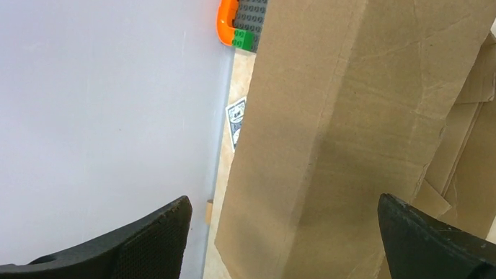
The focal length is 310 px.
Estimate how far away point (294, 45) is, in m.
0.150
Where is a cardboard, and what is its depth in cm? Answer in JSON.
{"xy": [367, 57], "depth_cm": 13.0}
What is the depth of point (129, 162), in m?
0.555
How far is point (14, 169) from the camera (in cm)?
43.9
